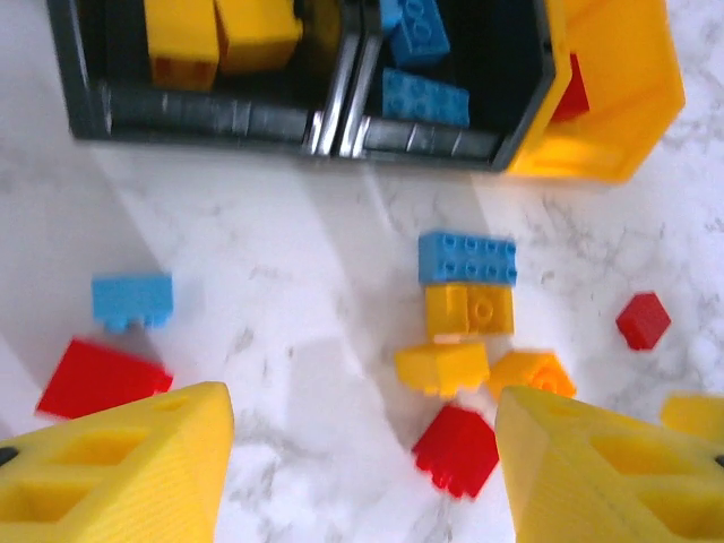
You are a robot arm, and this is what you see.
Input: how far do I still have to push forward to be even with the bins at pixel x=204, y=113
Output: The bins at pixel x=204, y=113: 5.7 inches.
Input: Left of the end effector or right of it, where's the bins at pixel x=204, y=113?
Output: Hmm, left.
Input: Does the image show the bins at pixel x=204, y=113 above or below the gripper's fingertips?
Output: The bins at pixel x=204, y=113 appears above the gripper's fingertips in the image.
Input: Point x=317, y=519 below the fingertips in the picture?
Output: Yes.
